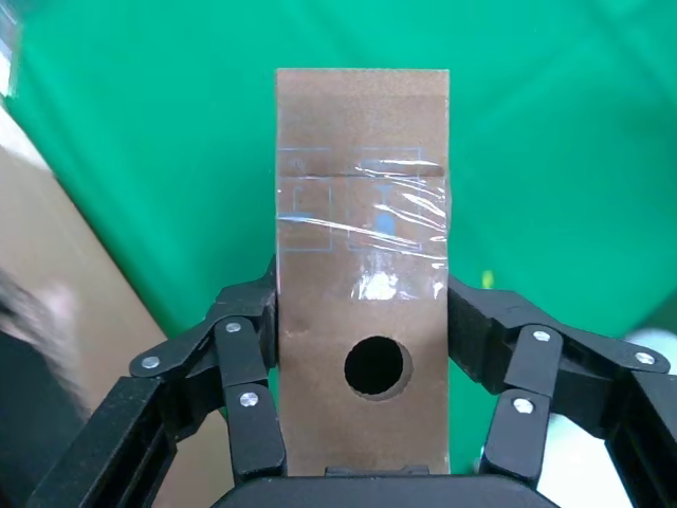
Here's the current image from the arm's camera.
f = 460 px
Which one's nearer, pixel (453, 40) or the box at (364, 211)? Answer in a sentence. When pixel (453, 40) and the box at (364, 211) are compared by distance to the camera, the closer is the box at (364, 211).
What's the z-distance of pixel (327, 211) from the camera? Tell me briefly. The distance between the lens and pixel (327, 211) is 14 centimetres.
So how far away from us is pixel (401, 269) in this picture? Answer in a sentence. In this image, the depth of pixel (401, 269) is roughly 15 centimetres.
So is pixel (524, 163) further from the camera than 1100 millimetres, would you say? no
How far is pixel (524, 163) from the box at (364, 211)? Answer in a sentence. The straight-line distance between pixel (524, 163) and the box at (364, 211) is 37 centimetres.
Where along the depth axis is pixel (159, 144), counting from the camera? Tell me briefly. The z-distance from the camera to pixel (159, 144) is 40 centimetres.
